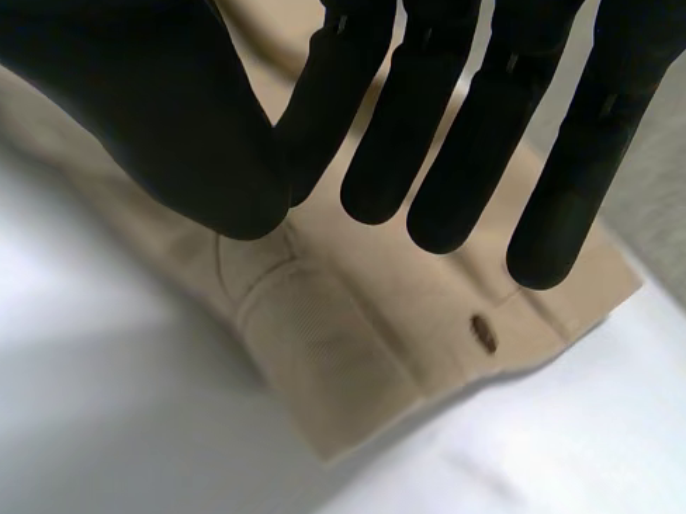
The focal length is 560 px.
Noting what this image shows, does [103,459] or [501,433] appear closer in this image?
[103,459]

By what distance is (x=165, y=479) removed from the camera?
0.142 m

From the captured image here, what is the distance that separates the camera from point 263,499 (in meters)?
0.153

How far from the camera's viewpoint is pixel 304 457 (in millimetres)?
171

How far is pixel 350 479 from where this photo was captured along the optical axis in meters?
0.176

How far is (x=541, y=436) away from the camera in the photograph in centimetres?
25.8

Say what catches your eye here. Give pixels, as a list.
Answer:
- buttonhole (482, 334)

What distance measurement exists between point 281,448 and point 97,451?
0.053 m

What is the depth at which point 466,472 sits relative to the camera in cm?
20.9

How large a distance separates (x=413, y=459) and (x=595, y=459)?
12.8 cm

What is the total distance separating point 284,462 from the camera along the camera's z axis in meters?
0.165

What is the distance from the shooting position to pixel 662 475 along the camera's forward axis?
0.982ft

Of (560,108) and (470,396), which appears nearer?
(470,396)

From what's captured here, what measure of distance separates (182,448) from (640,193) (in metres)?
0.620

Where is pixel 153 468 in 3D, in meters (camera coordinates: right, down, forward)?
(-0.049, 0.054, 0.143)

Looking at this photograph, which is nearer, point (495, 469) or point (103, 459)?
point (103, 459)

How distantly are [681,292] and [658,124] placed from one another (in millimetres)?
191

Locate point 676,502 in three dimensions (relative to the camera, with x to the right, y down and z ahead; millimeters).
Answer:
(182, 134, 288)
